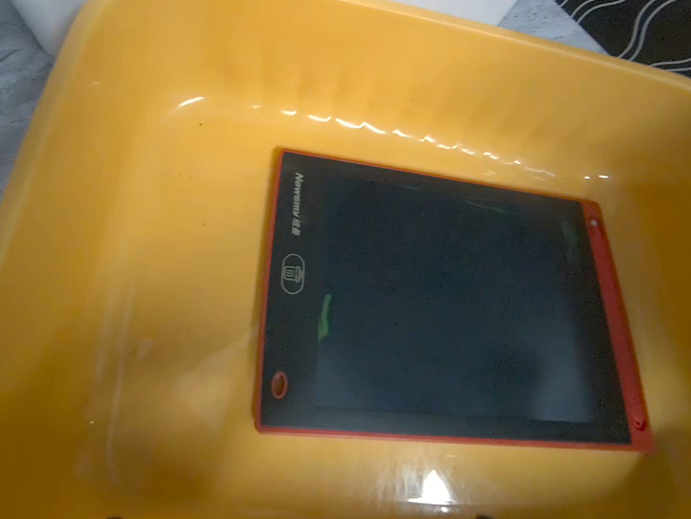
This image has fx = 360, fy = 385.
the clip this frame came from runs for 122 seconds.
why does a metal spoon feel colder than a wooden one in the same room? metal conducts heat away from your hand faster than wood does.
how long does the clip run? the clip runs for 122 seconds.
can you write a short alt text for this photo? a dark-screened writing tablet with a red frame lying in a glossy yellow tub.
Please determine how far apart the red-framed writing tablet @ column 443, row 301 and the point at column 322, row 335 are. Give it in centimetres. Answer in JSON. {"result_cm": 6.5}
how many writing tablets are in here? there is one writing tablet.
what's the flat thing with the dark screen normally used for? it's normally used for writing or drawing on and then erasing.
Depth estimate for the red-framed writing tablet @ column 443, row 301, please. Give it in centimetres. Answer in JSON. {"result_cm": 19.1}
